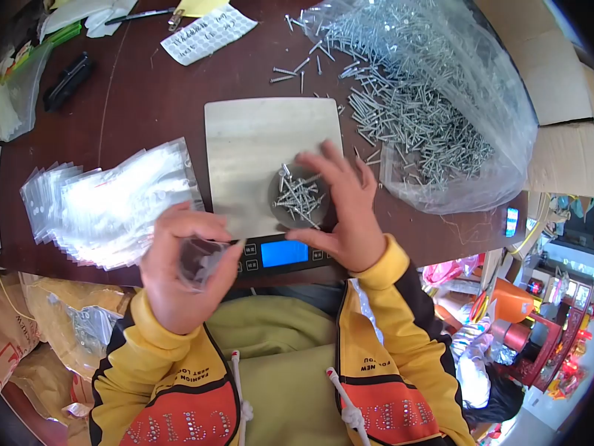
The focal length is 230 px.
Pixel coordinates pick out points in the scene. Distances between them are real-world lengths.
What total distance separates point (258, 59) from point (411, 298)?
37.3 centimetres

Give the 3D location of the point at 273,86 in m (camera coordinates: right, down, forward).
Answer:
(-0.029, -0.185, 0.269)

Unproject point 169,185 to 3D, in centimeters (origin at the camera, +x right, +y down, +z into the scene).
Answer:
(-15.9, -4.7, 25.2)

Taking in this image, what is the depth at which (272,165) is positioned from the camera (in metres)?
0.248

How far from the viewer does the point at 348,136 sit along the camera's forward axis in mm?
309

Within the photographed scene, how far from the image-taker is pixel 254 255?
27.7 centimetres

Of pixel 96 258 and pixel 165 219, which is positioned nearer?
pixel 165 219

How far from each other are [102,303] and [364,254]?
1.193 ft

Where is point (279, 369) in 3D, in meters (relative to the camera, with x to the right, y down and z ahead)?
(-0.017, 0.161, 0.214)

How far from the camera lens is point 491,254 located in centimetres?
53.1

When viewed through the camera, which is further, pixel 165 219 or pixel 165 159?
pixel 165 159

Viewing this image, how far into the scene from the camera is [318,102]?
0.254m

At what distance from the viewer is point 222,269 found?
6.68 inches

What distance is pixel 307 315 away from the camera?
0.301 m

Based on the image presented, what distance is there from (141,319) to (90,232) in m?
0.174

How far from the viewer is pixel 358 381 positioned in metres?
0.194

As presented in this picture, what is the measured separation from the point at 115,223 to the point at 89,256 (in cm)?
7.2

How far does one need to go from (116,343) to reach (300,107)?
0.350 metres

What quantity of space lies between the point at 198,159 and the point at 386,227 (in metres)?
0.291

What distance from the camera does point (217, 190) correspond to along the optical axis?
23.8cm
